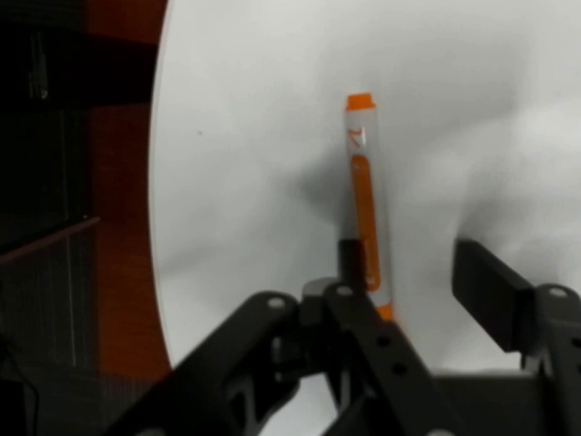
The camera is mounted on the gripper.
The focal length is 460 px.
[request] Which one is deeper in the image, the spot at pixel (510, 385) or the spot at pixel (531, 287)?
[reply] The spot at pixel (531, 287)
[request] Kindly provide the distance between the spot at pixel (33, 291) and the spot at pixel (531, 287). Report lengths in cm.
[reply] Approximately 122.0 cm
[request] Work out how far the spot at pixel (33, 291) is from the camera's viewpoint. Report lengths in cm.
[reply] Approximately 113.0 cm
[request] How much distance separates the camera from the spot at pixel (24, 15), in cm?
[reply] Approximately 92.4 cm
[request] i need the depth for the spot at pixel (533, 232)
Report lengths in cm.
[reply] Approximately 15.9 cm
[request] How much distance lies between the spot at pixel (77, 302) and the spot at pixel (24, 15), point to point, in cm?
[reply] Approximately 61.8 cm
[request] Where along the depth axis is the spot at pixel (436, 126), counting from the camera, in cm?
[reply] Approximately 15.5 cm
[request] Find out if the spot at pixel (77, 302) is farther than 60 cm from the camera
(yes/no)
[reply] Yes
